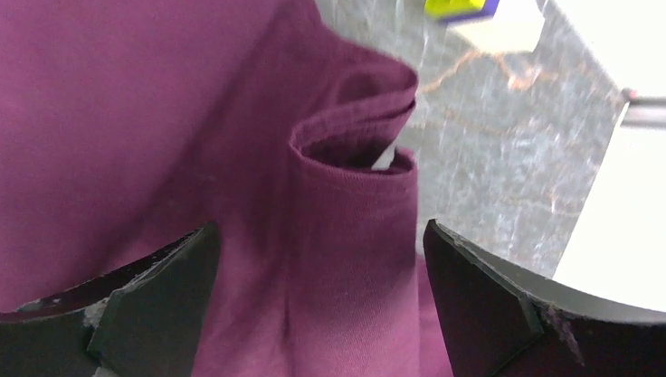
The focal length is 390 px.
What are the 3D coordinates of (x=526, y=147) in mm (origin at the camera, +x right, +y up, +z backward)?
(138, 29, -280)

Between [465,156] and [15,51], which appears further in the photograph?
[465,156]

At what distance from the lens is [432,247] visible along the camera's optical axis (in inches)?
5.47

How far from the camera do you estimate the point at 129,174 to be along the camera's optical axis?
0.485 feet

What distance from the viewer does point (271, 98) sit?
17.4cm

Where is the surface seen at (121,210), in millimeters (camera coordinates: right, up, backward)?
(-82, -8, -148)

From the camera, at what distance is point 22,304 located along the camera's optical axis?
13.7cm

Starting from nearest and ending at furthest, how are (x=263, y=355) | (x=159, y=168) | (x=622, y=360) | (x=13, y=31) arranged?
(x=622, y=360) < (x=13, y=31) < (x=159, y=168) < (x=263, y=355)

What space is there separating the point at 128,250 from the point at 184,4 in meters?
0.099

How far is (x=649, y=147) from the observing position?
14.36 inches

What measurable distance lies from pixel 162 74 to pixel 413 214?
4.26 inches

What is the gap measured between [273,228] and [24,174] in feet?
0.314

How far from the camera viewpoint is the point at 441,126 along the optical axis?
0.233 m

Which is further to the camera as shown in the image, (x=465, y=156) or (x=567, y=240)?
(x=567, y=240)

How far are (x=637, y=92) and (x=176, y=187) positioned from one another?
411 millimetres

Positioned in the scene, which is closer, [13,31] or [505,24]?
[13,31]

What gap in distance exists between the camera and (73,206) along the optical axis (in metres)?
0.140

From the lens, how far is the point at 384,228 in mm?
135

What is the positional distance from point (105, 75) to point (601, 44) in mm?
340

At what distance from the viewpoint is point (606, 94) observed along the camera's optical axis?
0.320 meters

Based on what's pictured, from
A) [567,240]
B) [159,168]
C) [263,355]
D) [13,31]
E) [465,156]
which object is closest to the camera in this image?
[13,31]

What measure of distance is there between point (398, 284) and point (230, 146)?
9.1 centimetres

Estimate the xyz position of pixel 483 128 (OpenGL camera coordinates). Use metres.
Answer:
(0.097, 0.038, -0.253)
